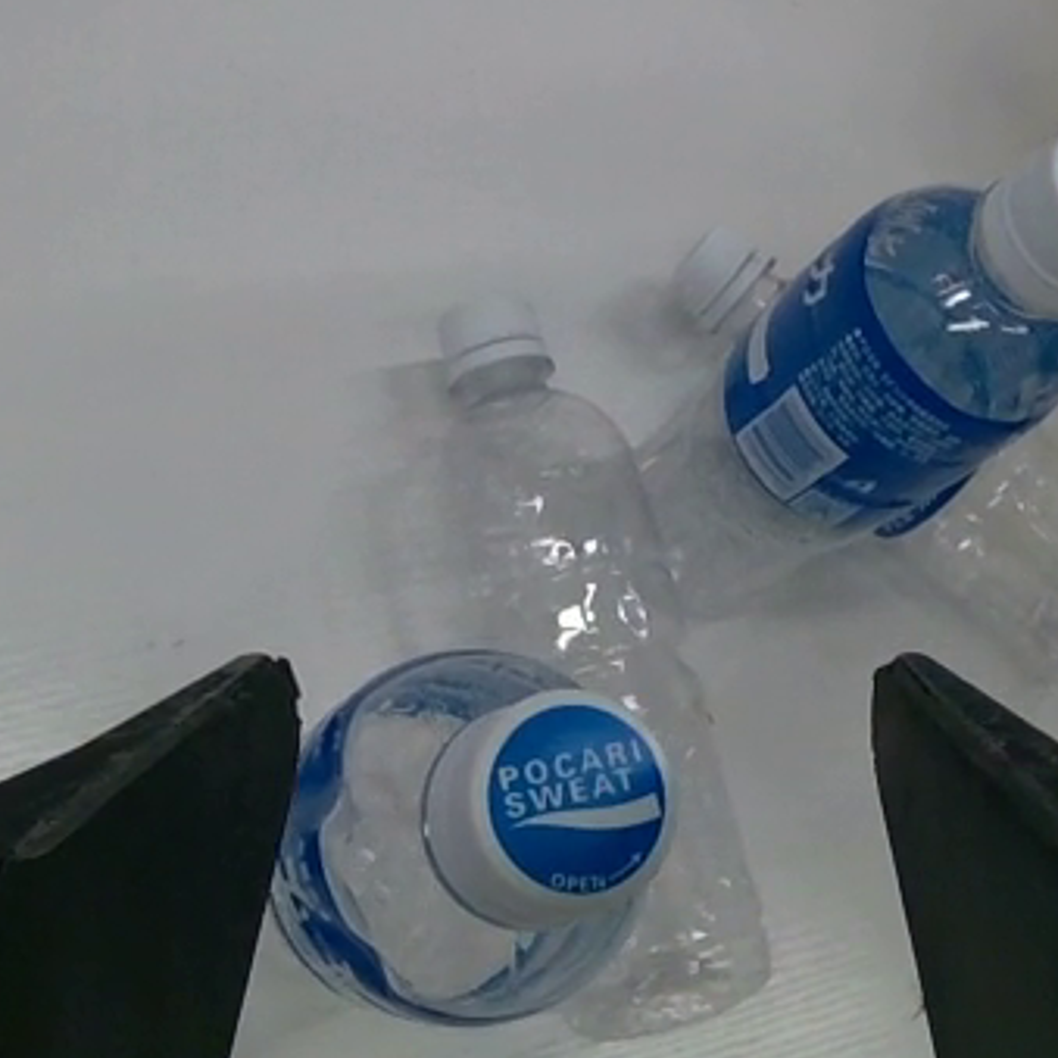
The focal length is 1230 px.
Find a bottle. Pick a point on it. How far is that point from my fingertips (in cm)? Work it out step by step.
Where the fingertips would meet: at (585, 669), depth ≈ 14.9 cm
Bottle: at (475, 831), depth ≈ 15.2 cm
Ahead = object depth − fingertip depth = 15.2 − 14.9 = 0.3 cm
Right of the fingertips ≈ -1.4 cm
Down from the fingertips ≈ 2.0 cm
Total distance = √(ahead² + right² + down²) = √(0.3² + (-1.4)² + 2.0²) = 2.5 cm
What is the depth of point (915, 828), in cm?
12.9
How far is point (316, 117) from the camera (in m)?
0.40
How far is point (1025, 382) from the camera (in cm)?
25.9
